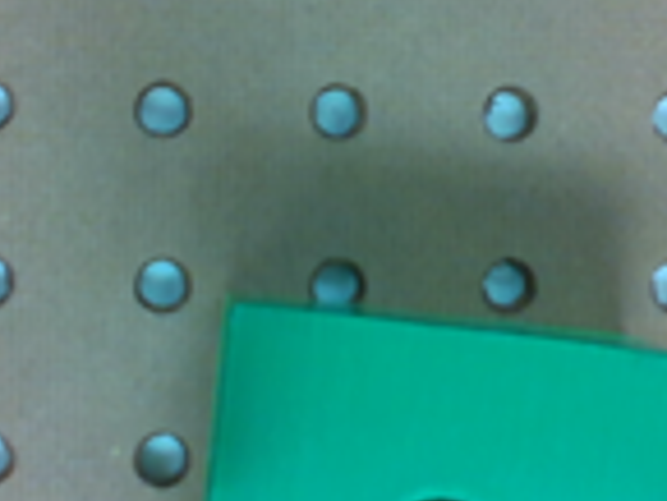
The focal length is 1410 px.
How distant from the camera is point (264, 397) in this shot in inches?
6.85

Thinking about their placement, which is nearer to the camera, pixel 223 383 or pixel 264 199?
pixel 223 383

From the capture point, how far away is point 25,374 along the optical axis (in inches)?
7.91

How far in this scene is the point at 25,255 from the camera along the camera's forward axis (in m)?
0.200

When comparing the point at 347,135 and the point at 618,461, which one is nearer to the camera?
the point at 618,461

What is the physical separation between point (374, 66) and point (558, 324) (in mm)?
47

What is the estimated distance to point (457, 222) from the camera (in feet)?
0.677

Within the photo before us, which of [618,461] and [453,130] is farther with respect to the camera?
[453,130]

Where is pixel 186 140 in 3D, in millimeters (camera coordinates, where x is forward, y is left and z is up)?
(202, 21, 16)

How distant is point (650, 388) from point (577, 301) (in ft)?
0.105

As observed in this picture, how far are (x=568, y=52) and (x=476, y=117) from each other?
1.7 centimetres

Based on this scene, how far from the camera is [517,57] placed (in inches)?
8.11

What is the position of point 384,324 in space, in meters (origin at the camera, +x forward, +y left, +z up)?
(0.175, -0.006, -0.009)

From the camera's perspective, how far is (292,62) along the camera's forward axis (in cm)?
20.3

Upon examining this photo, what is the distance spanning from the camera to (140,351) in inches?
7.97

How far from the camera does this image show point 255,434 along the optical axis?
174 mm

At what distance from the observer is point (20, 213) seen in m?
0.200

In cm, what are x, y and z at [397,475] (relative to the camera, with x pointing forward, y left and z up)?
(17.6, -0.8, -2.8)

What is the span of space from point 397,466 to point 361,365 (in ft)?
0.044
